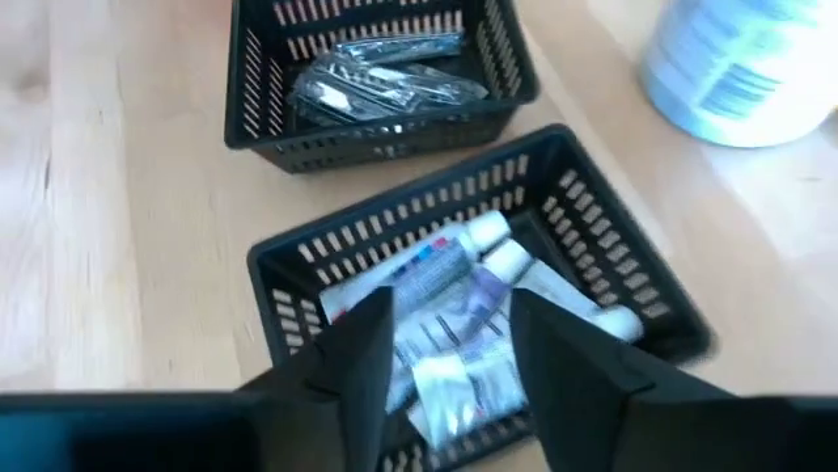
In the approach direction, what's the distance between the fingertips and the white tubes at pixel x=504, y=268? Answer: 8.9 cm
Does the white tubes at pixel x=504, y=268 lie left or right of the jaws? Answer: right
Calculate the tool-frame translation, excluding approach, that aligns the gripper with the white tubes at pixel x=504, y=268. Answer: right 3.1 cm, then down 3.1 cm
